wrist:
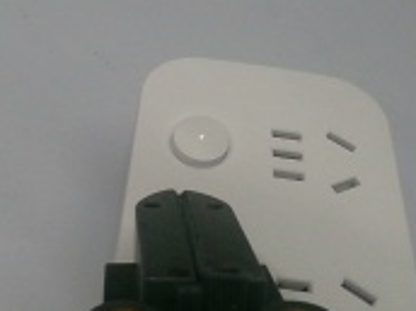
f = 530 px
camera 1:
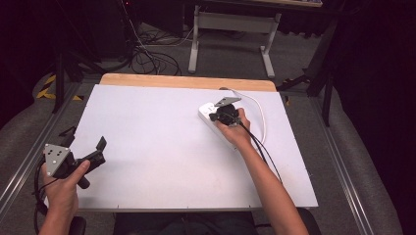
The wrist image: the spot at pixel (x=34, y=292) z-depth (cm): 13
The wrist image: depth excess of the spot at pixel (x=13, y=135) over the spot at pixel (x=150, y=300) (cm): 9
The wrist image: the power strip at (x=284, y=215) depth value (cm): 13
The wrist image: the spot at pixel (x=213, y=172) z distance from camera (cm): 14
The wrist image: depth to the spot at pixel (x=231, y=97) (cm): 15
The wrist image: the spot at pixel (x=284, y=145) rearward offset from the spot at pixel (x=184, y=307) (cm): 7
